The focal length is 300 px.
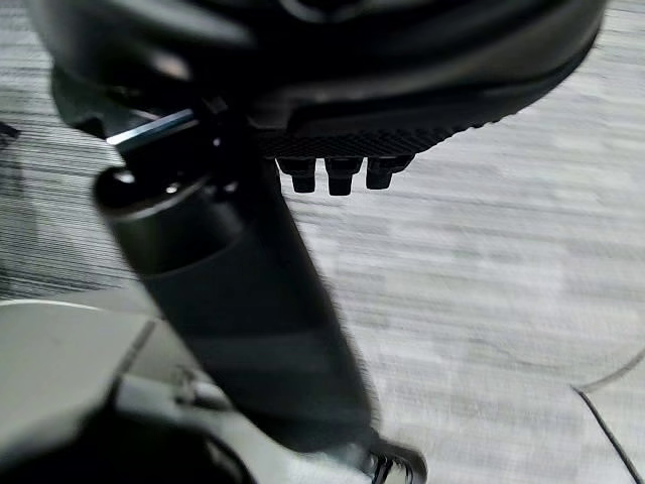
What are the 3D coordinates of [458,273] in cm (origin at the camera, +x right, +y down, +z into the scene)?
(27.5, 4.4, 60.7)

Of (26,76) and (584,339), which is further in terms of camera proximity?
(26,76)

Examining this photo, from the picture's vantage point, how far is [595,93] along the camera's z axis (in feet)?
2.054

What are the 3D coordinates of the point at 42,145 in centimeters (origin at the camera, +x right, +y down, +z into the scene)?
(-68.4, -26.1, 74.1)

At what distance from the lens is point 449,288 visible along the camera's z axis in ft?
1.984

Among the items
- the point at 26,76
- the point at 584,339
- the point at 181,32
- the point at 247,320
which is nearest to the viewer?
the point at 181,32

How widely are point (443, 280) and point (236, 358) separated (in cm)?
59.9

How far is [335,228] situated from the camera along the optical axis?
0.642 metres

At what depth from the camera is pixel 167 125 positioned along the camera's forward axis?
0.050m

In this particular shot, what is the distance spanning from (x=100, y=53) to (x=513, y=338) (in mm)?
700

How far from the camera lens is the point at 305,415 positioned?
0.093 metres

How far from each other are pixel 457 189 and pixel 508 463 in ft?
1.737

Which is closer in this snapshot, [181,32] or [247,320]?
[181,32]

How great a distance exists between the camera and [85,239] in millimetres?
702

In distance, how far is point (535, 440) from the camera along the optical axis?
55.5cm

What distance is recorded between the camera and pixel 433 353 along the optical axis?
593mm

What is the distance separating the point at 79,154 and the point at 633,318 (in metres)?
1.236

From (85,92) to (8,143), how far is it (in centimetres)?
105.4

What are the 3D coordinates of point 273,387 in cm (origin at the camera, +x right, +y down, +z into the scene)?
(-1.3, 3.7, 8.3)

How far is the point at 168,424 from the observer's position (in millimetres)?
153

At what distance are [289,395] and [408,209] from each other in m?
0.593

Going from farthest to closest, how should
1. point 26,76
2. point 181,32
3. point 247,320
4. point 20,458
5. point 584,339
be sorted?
point 26,76, point 584,339, point 20,458, point 247,320, point 181,32
